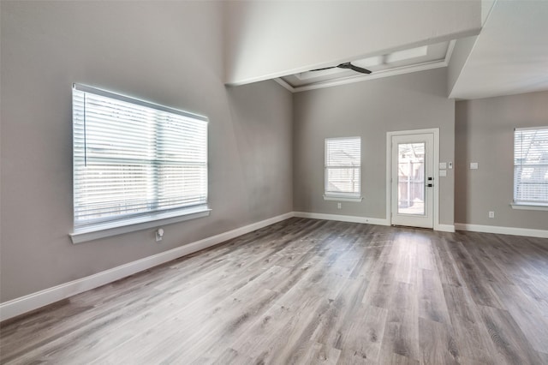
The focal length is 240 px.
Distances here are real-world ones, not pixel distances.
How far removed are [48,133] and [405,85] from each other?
19.8 feet

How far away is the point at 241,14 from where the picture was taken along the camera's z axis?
4.03 m

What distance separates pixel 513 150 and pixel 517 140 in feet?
0.61

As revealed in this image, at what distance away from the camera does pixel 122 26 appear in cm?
278

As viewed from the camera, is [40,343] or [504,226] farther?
[504,226]

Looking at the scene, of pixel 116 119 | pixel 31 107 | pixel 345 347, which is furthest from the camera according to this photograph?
pixel 116 119

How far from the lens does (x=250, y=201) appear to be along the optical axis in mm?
5020

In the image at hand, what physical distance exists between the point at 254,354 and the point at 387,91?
567cm

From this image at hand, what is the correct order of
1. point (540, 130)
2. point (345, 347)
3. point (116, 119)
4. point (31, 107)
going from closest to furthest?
point (345, 347)
point (31, 107)
point (116, 119)
point (540, 130)

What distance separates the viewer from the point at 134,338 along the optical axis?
1789 millimetres

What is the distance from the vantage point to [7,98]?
2004 mm

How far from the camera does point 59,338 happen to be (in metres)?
1.80

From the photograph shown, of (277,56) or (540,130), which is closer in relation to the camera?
(277,56)

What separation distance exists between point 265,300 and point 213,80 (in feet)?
11.1

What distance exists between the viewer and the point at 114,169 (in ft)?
9.02

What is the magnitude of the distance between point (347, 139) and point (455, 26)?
3407mm

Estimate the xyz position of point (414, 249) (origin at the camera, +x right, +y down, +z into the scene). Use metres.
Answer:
(2.22, 1.06, 3.85)

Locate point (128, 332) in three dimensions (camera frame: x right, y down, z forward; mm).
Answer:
(-1099, 1138, 1850)

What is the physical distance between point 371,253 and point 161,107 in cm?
362

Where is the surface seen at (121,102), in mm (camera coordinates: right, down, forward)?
(-1745, -914, 2787)

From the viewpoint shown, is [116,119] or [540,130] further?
[540,130]

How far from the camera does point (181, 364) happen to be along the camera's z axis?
1.53 meters

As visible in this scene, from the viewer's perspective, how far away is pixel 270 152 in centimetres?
564
